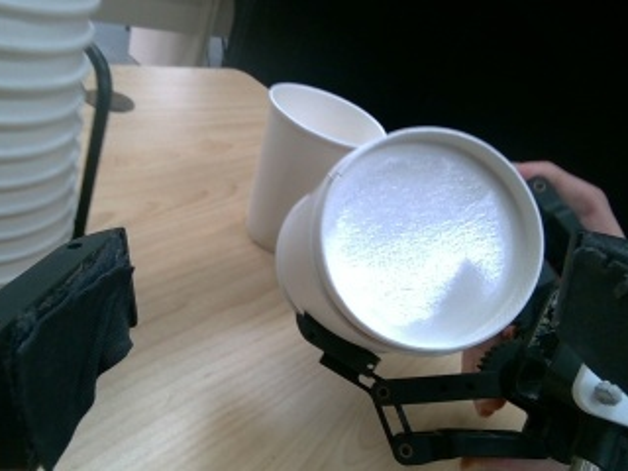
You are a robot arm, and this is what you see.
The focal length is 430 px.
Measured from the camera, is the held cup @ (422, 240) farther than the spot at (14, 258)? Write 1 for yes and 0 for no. 0
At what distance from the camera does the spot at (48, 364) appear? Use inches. The depth is 2.5 in.
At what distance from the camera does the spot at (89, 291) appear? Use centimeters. It's roughly 7.3 cm from the lens.
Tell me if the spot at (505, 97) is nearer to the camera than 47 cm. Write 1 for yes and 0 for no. 0
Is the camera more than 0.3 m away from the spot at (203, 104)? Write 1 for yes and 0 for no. 1
